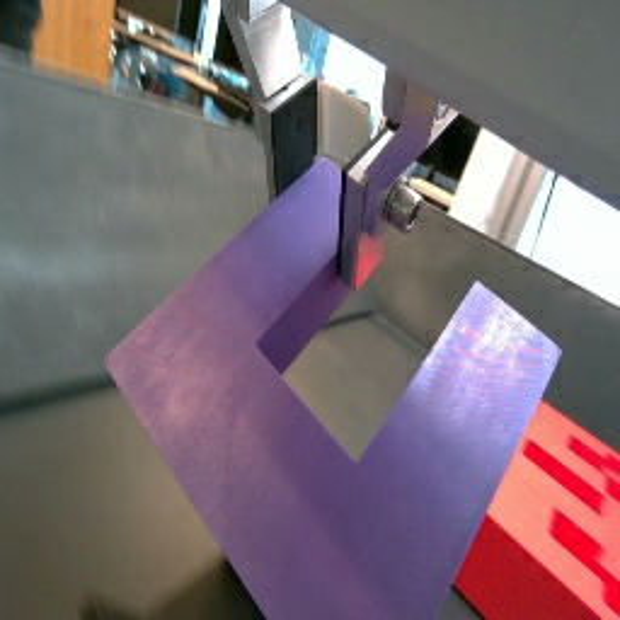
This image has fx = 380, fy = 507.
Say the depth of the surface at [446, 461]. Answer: approx. 141 mm
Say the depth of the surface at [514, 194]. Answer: approx. 585 mm
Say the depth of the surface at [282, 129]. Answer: approx. 194 mm
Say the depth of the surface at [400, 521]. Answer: approx. 132 mm
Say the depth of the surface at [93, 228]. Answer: approx. 311 mm
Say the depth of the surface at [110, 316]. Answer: approx. 303 mm
